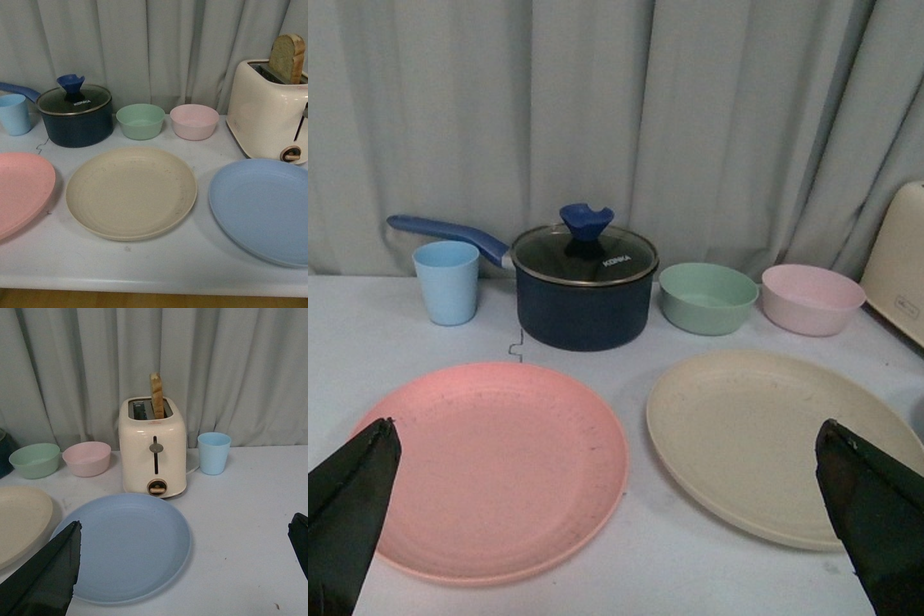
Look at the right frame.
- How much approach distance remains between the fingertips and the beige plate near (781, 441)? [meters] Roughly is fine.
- 0.26 m
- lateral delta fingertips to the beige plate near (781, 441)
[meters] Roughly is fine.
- Right: 0.20 m
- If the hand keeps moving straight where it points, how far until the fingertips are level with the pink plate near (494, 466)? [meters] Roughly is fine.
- 0.23 m
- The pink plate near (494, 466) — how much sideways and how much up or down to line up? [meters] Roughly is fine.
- Left: 0.05 m; down: 0.25 m
